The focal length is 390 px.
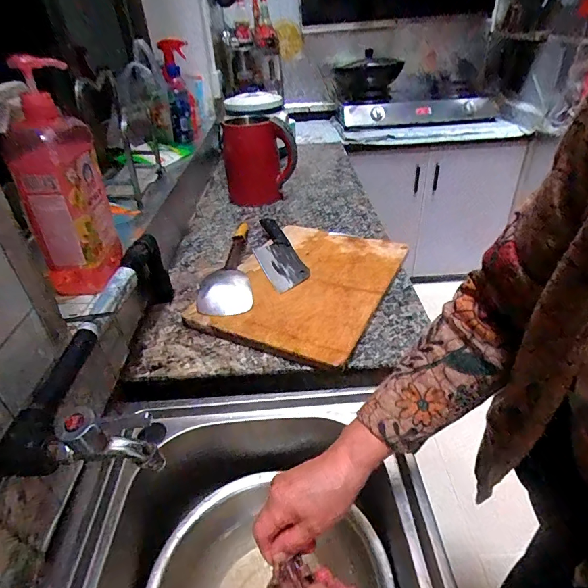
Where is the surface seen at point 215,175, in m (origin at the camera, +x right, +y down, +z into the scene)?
(-0.255, -0.383, 1.268)

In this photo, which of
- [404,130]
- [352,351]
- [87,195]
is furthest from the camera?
[404,130]

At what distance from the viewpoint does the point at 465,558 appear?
40.10 inches

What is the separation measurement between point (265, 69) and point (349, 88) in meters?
0.41

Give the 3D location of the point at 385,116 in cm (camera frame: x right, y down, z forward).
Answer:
(38.9, -75.4, 166.8)

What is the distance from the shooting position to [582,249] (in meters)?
0.24

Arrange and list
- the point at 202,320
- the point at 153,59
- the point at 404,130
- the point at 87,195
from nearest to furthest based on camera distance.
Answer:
the point at 87,195, the point at 202,320, the point at 153,59, the point at 404,130

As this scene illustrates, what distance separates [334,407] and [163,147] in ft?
2.83

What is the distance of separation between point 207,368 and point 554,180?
0.48 m

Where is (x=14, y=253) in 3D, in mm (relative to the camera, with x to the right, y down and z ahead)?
(-268, -39, 377)

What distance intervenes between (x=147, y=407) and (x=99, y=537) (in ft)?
0.57

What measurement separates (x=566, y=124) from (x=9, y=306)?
1.78m

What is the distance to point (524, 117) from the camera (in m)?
1.58

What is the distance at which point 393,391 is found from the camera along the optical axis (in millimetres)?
374

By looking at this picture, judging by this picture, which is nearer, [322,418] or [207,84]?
[322,418]

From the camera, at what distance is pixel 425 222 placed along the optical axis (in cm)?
172.3

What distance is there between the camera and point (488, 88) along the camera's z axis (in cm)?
173.5

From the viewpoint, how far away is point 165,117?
1.10m

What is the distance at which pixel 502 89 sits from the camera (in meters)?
1.66

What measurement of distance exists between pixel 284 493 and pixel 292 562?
0.07 metres

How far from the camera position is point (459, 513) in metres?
1.06

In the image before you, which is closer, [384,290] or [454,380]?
[454,380]

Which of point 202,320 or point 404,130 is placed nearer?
point 202,320
